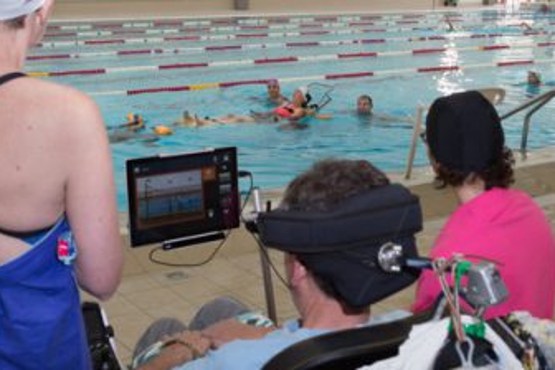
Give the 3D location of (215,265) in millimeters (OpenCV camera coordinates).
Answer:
(-343, 441, 4480)

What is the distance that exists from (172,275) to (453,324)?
325 centimetres

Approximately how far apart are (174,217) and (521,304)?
1.00 metres

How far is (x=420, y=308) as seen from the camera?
1.68 m

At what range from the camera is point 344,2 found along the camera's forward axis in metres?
25.1

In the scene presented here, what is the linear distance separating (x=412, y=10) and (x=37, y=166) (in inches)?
967

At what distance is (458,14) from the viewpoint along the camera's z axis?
24.3 meters

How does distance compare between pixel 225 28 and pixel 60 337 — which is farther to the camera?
pixel 225 28

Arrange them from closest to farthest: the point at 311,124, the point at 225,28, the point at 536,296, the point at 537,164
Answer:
the point at 536,296
the point at 537,164
the point at 311,124
the point at 225,28

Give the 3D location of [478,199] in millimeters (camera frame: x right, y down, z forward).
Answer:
(506, 34, 2039)

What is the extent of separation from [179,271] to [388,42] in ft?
44.7

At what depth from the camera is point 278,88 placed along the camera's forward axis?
1037 cm

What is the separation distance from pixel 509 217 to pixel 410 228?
72 cm

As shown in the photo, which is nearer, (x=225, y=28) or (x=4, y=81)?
(x=4, y=81)

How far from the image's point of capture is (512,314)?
4.50ft

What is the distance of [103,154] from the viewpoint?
1.32m

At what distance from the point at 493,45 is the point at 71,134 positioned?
16.2m

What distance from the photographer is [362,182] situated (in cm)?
151

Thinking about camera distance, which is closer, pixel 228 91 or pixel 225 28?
pixel 228 91

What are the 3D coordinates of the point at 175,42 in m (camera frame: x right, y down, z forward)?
(-2.08, -2.93, 16.40)

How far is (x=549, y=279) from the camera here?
204 centimetres

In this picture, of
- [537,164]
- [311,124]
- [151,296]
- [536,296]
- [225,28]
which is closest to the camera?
[536,296]

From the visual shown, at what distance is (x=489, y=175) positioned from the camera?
2.06 meters
